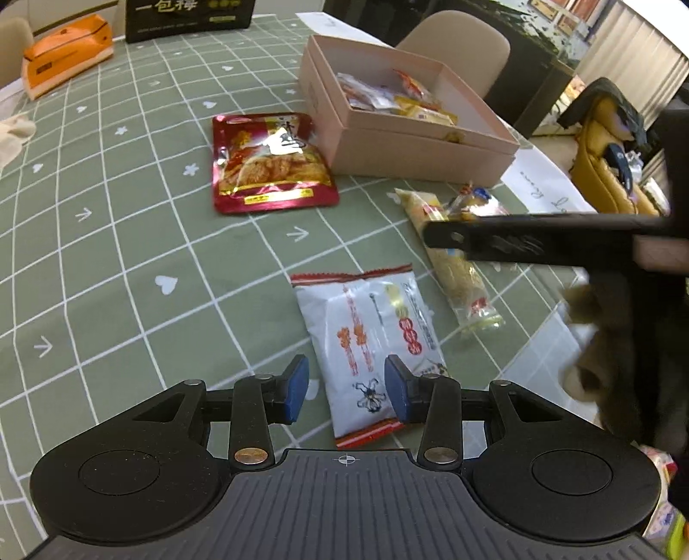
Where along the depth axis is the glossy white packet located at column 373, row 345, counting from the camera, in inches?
About 6.3 in.
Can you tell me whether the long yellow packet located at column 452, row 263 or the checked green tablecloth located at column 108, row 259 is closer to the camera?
the checked green tablecloth
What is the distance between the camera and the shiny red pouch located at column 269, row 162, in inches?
9.5 in, roughly.
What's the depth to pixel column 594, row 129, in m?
1.331 m or so.
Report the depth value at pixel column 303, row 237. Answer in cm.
Approximately 22.5 cm.
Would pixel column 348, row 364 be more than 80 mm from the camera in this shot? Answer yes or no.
Yes.
